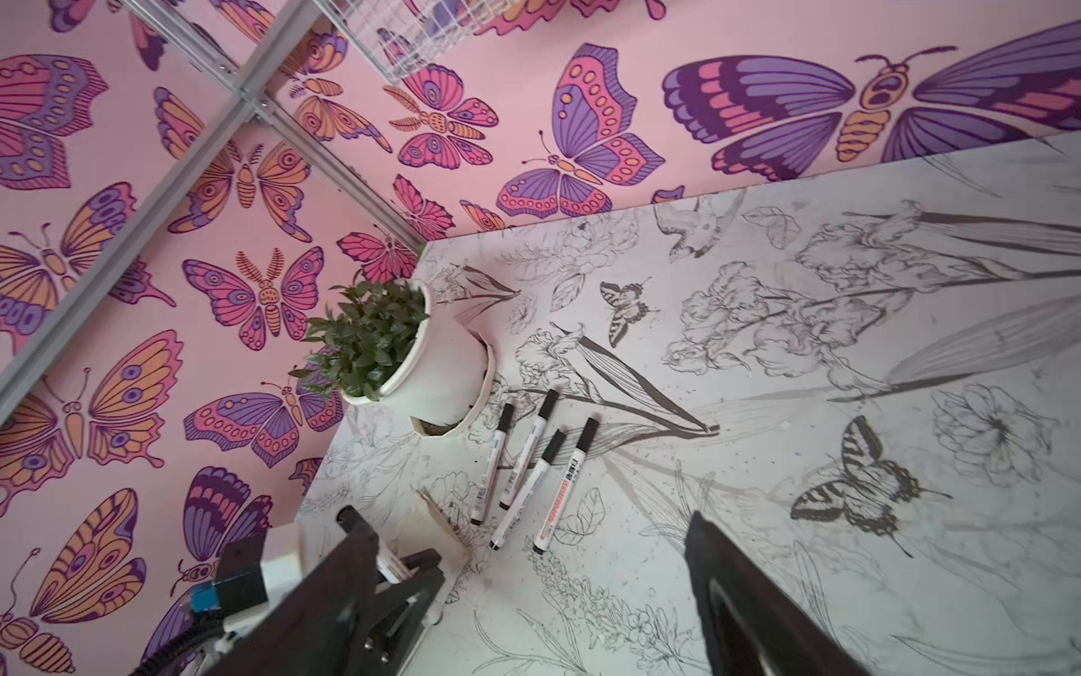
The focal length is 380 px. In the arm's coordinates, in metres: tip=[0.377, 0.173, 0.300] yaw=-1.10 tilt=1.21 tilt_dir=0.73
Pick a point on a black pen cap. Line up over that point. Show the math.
Black pen cap: pixel (557, 437)
Spot straight below the gripper: (744, 609)
Offset right in the picture ≈ -0.142 m
Offset up in the picture ≈ 0.154 m
Picture right, in the arm's axes = (cos(yaw), sin(yaw)) = (cos(-1.10), sin(-1.10)) = (0.454, -0.891)
Picture up, in the arm's axes = (-sin(yaw), cos(yaw)) = (0.891, 0.454)
Move = offset right × picture right + offset up × picture up = -0.142 × (0.454, -0.891) + 0.154 × (0.891, 0.454) = (0.073, 0.196) m
Goal = tip + move = (0.377, 0.173) + (0.073, 0.196) = (0.450, 0.369) m
Distance to move = √(0.073² + 0.196²) = 0.209 m
Lined up before the move (within 0.02 m)? 0.209 ≥ 0.02, so no
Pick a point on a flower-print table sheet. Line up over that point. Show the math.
Flower-print table sheet: pixel (812, 343)
Spot straight below the gripper: (744, 609)
Offset right in the picture ≈ 0.116 m
Offset up in the picture ≈ 0.178 m
Picture right, in the arm's axes = (cos(yaw), sin(yaw)) = (cos(-1.10), sin(-1.10)) = (0.454, -0.891)
Picture up, in the arm's axes = (-sin(yaw), cos(yaw)) = (0.891, 0.454)
Move = offset right × picture right + offset up × picture up = 0.116 × (0.454, -0.891) + 0.178 × (0.891, 0.454) = (0.211, -0.023) m
Goal = tip + move = (0.377, 0.173) + (0.211, -0.023) = (0.588, 0.150) m
Distance to move = √(0.211² + (-0.023)²) = 0.212 m
Lined up before the move (within 0.02 m)? 0.212 ≥ 0.02, so no
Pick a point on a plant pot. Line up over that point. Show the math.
Plant pot: pixel (433, 388)
Spot straight below the gripper: (744, 609)
Offset right in the picture ≈ -0.270 m
Offset up in the picture ≈ 0.218 m
Picture right, in the arm's axes = (cos(yaw), sin(yaw)) = (cos(-1.10), sin(-1.10)) = (0.454, -0.891)
Picture up, in the arm's axes = (-sin(yaw), cos(yaw)) = (0.891, 0.454)
Move = offset right × picture right + offset up × picture up = -0.270 × (0.454, -0.891) + 0.218 × (0.891, 0.454) = (0.072, 0.340) m
Goal = tip + move = (0.377, 0.173) + (0.072, 0.340) = (0.449, 0.513) m
Distance to move = √(0.072² + 0.340²) = 0.348 m
Lined up before the move (within 0.02 m)? 0.348 ≥ 0.02, so no
